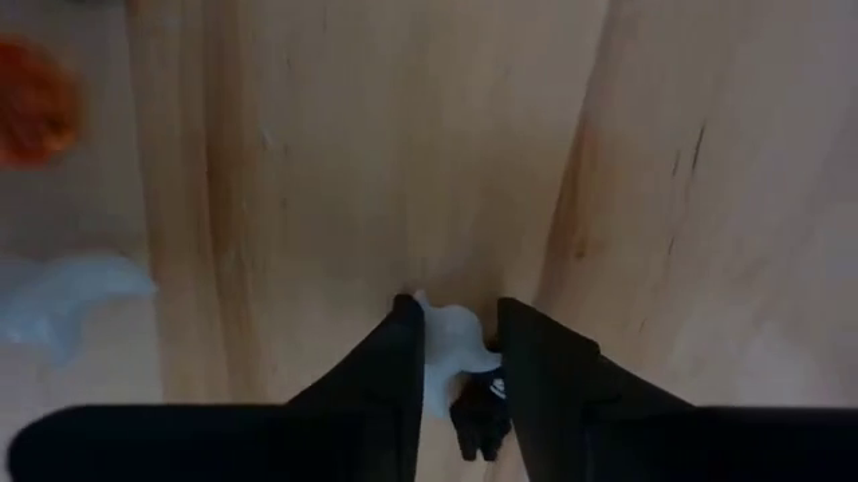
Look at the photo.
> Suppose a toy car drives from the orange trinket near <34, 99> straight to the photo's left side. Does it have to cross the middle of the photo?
no
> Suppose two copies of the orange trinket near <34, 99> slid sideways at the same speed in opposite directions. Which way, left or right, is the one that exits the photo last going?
right
